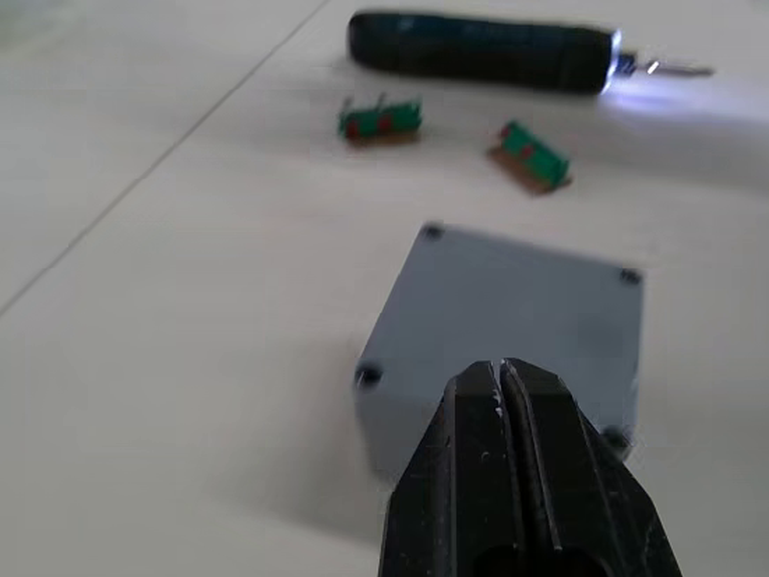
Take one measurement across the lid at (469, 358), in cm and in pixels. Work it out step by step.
Real span ~ 8.0 cm
Endpoints: (364, 351), (636, 371)
Apparent span = sqrt((636 - 364)**2 + (371 - 351)**2) = 273 px
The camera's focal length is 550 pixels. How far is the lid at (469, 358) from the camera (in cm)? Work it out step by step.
Depth = focal length * real span / apparent span = 550 * 8.0 / 273 = 16.1 cm
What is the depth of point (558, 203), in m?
0.290
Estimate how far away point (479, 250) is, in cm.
18.4
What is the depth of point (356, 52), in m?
0.340
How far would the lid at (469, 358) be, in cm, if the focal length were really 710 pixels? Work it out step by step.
Depth = focal length * real span / apparent span = 710 * 8.0 / 273 = 20.8 cm
